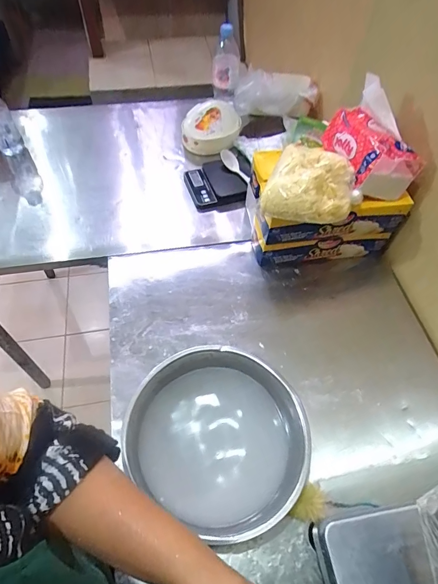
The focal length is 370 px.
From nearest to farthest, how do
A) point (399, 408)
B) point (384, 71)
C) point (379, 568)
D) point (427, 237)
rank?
point (379, 568)
point (399, 408)
point (427, 237)
point (384, 71)

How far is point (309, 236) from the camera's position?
2.389 ft

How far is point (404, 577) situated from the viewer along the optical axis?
459mm

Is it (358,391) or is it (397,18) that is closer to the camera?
(358,391)

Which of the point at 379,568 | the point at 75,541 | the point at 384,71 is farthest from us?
the point at 384,71

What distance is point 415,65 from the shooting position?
94.0 cm

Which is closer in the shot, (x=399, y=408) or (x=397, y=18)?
(x=399, y=408)

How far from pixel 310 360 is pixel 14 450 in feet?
1.634

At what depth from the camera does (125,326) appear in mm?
703

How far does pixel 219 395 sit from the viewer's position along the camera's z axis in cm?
61.5

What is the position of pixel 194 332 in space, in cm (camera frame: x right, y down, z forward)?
(-4.7, 7.7, 70.2)

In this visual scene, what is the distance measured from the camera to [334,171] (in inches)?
25.49

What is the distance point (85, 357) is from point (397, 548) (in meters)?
1.210

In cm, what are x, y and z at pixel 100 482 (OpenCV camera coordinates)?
(-10.3, 16.5, 32.1)

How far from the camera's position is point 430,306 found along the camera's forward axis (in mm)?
712

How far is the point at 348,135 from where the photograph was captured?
27.09 inches

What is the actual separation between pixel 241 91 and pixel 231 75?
5.5cm

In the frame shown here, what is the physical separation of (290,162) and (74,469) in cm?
56.7

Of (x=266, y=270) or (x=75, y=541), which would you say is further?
(x=266, y=270)

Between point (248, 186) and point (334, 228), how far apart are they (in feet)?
0.810

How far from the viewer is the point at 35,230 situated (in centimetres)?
83.5

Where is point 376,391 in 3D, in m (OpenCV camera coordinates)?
(0.276, 0.175, 0.651)

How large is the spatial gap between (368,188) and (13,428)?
0.637 meters
